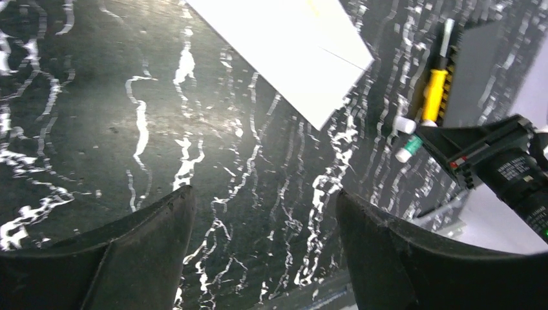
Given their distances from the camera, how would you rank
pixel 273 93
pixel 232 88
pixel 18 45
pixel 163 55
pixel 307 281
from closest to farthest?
pixel 18 45
pixel 163 55
pixel 232 88
pixel 273 93
pixel 307 281

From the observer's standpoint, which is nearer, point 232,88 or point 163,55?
point 163,55

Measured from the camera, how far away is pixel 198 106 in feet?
0.84

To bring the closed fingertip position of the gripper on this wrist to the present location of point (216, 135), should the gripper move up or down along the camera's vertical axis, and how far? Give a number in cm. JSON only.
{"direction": "up", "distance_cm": 4.0}

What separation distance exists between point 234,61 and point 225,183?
0.13 metres

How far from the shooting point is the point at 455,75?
40.3cm

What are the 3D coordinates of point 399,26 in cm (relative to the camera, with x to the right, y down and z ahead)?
(16.1, -16.2, 34.2)

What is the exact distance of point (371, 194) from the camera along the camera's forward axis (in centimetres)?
46.5

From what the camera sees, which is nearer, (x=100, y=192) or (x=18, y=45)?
(x=18, y=45)

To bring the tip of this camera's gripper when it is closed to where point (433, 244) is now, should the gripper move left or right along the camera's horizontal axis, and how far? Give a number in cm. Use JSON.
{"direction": "right", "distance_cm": 4.6}

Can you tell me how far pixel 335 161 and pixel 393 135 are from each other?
4.54 inches

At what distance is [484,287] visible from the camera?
5.1 cm

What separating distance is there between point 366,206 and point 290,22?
0.21 meters

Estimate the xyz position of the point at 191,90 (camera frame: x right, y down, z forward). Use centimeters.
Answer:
(-6.9, -5.9, 24.7)

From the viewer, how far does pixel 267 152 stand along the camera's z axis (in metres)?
0.32

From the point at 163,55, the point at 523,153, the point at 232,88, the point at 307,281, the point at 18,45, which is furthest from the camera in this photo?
the point at 307,281

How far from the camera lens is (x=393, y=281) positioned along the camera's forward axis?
0.269ft

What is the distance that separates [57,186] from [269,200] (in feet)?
0.71

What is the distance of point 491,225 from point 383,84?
0.59 meters

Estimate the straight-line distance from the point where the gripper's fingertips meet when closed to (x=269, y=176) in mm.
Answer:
185

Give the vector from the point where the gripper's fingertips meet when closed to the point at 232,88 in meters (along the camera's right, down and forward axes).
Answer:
(-0.032, -0.083, 0.116)

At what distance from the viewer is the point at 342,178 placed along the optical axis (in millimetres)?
407

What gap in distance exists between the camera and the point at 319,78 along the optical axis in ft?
1.02

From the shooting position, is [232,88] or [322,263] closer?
[232,88]

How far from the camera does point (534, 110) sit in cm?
59.7

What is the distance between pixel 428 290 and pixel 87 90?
0.24 metres

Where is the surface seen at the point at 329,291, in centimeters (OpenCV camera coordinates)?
(11.7, 25.8, 53.5)
